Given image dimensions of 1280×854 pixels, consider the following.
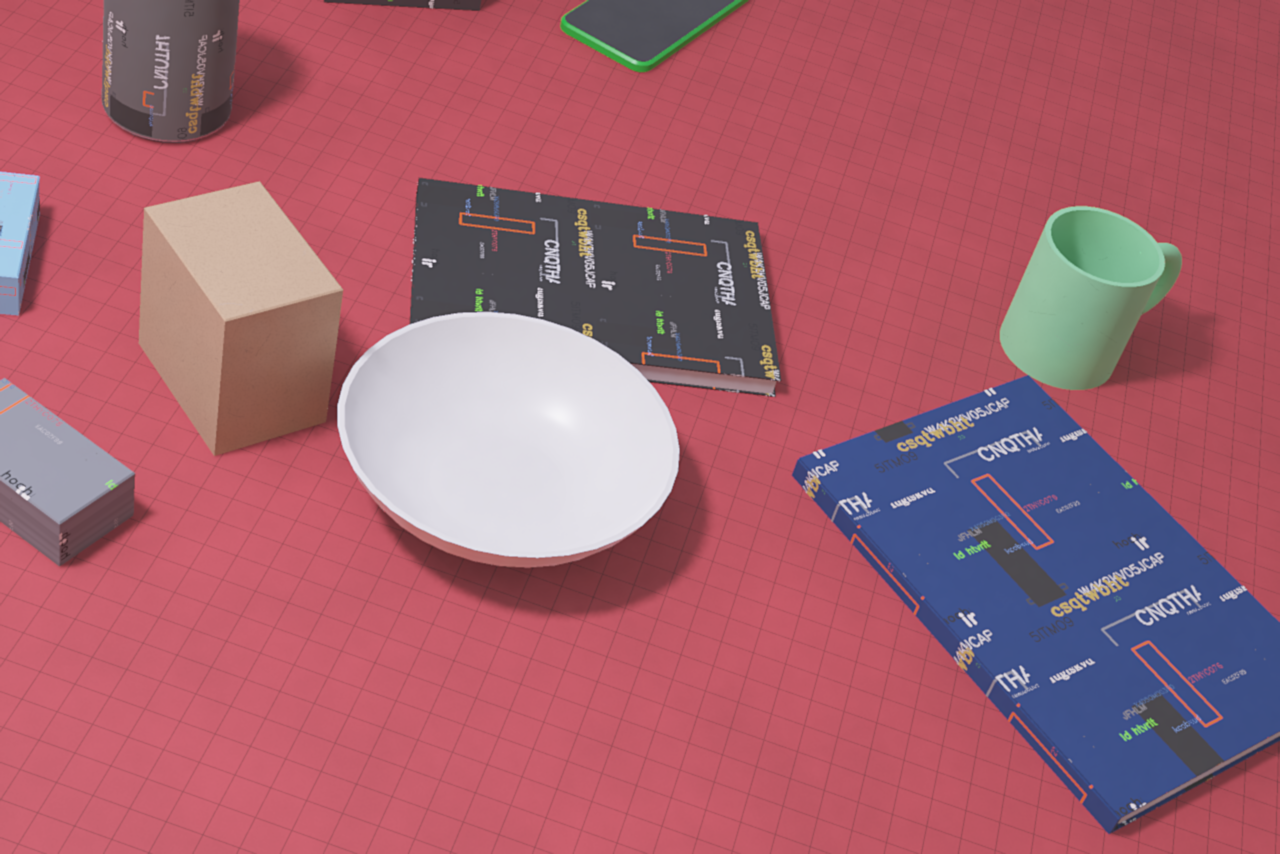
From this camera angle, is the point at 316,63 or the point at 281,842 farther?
the point at 316,63

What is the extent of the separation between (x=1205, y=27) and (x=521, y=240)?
643mm

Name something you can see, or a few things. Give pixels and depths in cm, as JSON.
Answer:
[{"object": "book", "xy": [603, 279], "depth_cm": 111.3}, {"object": "bowl", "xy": [507, 438], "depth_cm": 102.0}]

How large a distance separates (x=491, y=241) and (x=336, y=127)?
0.459ft

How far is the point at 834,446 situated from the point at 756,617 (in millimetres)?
124

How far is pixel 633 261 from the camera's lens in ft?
3.707

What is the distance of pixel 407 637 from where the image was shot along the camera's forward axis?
919 mm

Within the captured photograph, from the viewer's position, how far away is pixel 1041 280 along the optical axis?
3.673 ft

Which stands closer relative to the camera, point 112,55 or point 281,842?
point 281,842

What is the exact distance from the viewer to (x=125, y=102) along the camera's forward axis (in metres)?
1.123

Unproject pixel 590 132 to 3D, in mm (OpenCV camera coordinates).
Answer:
(-31, -183, 1234)

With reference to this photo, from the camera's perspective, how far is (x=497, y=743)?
0.887 metres

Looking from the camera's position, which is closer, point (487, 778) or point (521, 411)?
point (487, 778)

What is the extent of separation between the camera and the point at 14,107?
3.728 feet

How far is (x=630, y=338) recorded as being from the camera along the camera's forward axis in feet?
3.549

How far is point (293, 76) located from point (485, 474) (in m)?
0.346

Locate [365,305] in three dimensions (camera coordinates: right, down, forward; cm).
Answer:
(-14.9, -6.6, 107.7)

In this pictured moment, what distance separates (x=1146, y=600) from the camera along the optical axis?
1.018 meters
